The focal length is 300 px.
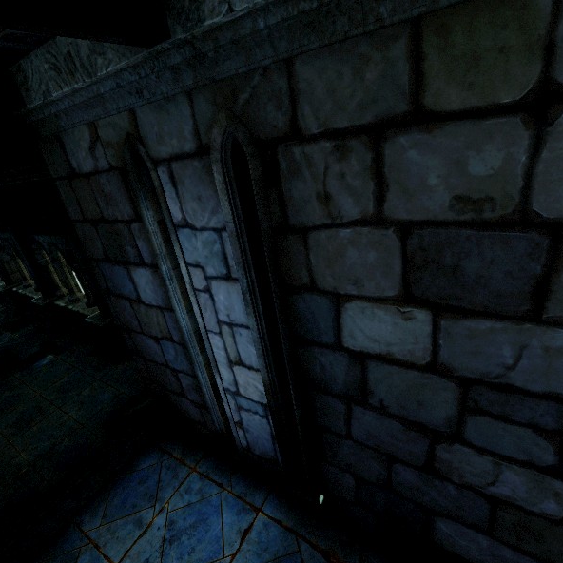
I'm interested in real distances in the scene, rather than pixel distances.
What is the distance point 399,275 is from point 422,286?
0.42 ft

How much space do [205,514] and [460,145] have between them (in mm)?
4040

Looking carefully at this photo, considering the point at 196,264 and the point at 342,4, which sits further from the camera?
the point at 196,264

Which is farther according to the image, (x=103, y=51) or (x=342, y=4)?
(x=103, y=51)

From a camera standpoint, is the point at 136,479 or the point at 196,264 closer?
the point at 196,264

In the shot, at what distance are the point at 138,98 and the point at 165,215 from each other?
0.82 m

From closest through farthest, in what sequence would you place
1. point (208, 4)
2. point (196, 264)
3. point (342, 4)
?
point (342, 4), point (208, 4), point (196, 264)

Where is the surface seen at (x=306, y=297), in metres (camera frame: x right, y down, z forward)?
(0.17, 0.10, 2.06)

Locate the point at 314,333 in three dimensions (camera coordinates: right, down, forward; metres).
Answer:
(0.23, 0.37, 2.19)

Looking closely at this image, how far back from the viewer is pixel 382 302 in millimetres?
1797

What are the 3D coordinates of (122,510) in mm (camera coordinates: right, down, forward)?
(-1818, 2601, 3520)

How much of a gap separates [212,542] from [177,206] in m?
3.29

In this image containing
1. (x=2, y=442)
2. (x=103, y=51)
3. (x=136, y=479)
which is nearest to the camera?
(x=103, y=51)

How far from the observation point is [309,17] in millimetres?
1288

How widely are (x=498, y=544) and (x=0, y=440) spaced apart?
7.94m

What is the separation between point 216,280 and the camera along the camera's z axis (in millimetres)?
2492

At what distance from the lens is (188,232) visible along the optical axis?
7.92 ft

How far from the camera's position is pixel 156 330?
3.43m

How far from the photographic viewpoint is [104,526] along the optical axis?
11.1 feet

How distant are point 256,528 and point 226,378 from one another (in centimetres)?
155

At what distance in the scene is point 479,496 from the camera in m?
2.10

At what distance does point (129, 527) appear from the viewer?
11.0 ft

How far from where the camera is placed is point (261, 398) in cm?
297
